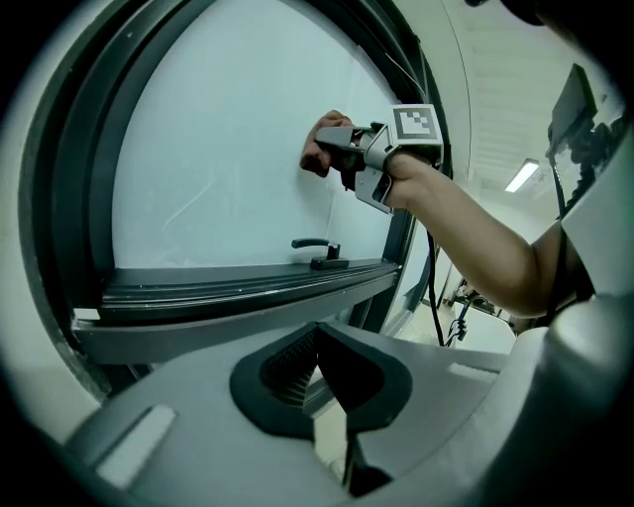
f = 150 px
> camera to the cloth near x=319, y=148 distance pls
22.2 cm
> Compute the depth of the black handle near x=334, y=252 in camera coordinates.
34.6 cm
> How far away does the point at x=325, y=233 sit from the point where this was shot?
37.2 cm
> If I'm looking through this camera, how far away is the point at x=236, y=186?
21.4 cm
> distance the cloth near x=319, y=148 and the black handle near x=334, y=252
21.8 cm
